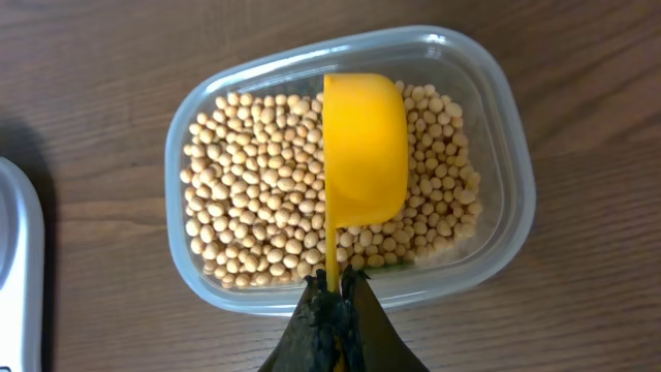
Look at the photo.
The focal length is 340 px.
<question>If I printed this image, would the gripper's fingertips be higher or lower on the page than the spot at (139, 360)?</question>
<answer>Higher.</answer>
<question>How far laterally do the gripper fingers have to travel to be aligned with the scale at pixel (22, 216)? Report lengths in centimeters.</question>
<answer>Left: 21.8 cm.</answer>
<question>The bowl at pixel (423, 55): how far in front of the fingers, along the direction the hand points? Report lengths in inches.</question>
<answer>3.7 in.</answer>
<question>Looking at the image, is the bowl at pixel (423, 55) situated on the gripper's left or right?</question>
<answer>Right.</answer>
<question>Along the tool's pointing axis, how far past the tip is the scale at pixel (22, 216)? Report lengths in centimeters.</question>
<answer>13.2 cm.</answer>
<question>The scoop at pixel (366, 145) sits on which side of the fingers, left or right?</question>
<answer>Right.</answer>
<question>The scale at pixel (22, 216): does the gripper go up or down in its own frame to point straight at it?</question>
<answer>Down.</answer>
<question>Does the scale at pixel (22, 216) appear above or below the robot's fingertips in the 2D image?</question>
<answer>Above.</answer>
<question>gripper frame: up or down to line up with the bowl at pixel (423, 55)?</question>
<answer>Up.</answer>
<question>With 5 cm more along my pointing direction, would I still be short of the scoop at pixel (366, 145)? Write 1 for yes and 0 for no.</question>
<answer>0</answer>
